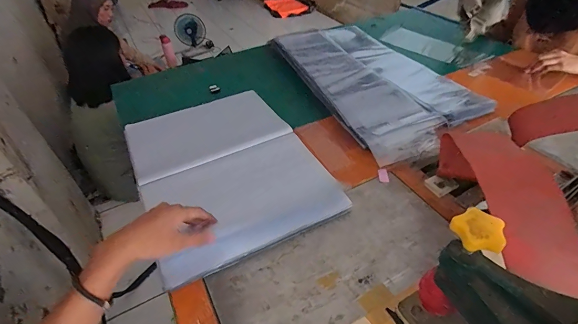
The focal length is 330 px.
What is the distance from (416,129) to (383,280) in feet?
1.072

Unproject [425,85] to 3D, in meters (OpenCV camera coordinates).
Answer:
(0.362, -0.203, 0.861)

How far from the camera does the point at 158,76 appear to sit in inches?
39.87

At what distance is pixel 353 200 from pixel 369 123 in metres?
0.183

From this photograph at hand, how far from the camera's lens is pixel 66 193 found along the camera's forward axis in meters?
1.386

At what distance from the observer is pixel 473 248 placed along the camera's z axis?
0.243 meters

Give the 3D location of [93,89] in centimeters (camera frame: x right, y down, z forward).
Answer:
(-85.4, -31.7, 142.1)

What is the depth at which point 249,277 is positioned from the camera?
0.488 metres

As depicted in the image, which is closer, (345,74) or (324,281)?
(324,281)

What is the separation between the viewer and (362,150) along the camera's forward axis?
0.672 meters

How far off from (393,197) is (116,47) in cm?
135.8

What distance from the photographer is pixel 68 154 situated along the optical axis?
61.75 inches

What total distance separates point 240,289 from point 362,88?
0.522 meters

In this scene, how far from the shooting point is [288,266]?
502 mm

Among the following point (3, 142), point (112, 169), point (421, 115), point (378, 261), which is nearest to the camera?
point (378, 261)

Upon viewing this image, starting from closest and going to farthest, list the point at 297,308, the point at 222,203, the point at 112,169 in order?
the point at 297,308 < the point at 222,203 < the point at 112,169

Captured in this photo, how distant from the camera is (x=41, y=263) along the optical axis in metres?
1.053

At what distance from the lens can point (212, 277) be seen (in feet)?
1.605

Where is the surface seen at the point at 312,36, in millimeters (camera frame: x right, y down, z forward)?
(74, -388, 1008)

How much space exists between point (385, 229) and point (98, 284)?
0.421 meters

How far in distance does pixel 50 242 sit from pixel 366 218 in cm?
89.4

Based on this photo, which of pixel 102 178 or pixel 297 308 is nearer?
pixel 297 308

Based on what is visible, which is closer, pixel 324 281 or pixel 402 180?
pixel 324 281
